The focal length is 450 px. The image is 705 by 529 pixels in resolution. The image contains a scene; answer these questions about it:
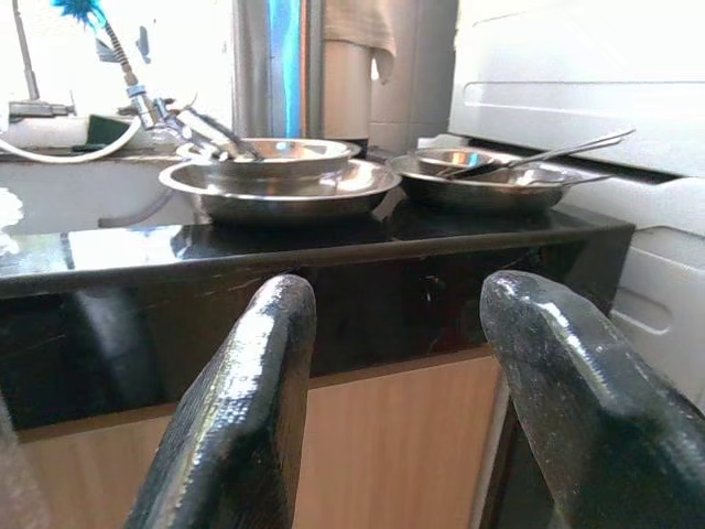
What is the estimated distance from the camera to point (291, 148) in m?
0.436

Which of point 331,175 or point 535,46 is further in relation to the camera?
point 535,46

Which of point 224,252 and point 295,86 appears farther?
point 295,86

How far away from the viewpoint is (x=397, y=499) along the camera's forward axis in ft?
1.497

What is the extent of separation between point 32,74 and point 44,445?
0.577 meters

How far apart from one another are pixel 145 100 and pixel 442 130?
61.7 cm

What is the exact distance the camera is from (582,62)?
50.7cm

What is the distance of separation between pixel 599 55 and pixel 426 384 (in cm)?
40.9

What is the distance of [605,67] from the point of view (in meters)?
0.480

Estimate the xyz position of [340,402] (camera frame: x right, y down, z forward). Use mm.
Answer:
(-10, 129, 382)

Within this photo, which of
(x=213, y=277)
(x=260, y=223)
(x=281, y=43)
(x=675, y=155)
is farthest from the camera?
(x=281, y=43)

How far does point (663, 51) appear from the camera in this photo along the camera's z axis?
1.383 ft

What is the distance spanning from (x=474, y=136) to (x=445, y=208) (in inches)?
13.71

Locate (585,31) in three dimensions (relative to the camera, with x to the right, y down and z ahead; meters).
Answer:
(0.269, -0.258, 0.500)

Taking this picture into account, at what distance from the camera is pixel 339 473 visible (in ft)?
1.357

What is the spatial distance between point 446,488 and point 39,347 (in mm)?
418

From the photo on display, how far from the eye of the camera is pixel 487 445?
0.472 m

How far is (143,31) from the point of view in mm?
716

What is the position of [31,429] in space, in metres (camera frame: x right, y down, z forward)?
(-0.207, 0.112, 0.279)

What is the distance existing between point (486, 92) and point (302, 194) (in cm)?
45.1

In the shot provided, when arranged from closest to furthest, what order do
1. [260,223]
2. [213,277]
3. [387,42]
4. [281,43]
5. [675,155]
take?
[213,277], [260,223], [675,155], [281,43], [387,42]

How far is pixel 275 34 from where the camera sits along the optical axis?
0.499 m

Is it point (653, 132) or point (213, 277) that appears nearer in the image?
point (213, 277)
